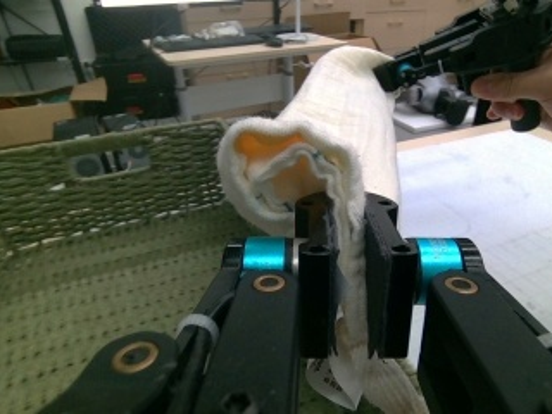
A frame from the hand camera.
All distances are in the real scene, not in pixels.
| the point at column 214, row 61 to the point at column 204, row 264 straight line | 4.2 ft. |
| proximity winner the point at column 35, row 164 vs the point at column 283, row 42 | The point at column 35, row 164. |
| the point at column 214, row 61 rearward offset from the point at column 204, row 264 | 3.6 ft. |
| estimated depth of the point at column 406, row 163 | 2.0 ft. |
